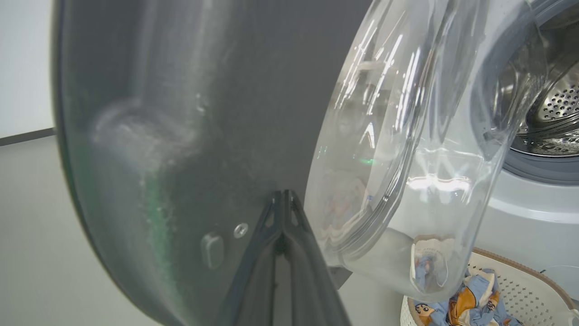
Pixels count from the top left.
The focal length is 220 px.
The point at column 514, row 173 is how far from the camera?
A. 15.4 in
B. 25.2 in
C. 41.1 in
A.
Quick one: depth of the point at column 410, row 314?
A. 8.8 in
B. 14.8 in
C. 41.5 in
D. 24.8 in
B.
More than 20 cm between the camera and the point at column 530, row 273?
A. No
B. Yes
B.
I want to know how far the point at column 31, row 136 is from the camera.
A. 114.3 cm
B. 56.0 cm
A.
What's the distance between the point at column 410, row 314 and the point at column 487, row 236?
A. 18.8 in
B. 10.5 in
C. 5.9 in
B.
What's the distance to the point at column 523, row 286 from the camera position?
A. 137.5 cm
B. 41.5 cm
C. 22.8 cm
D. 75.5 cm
B.
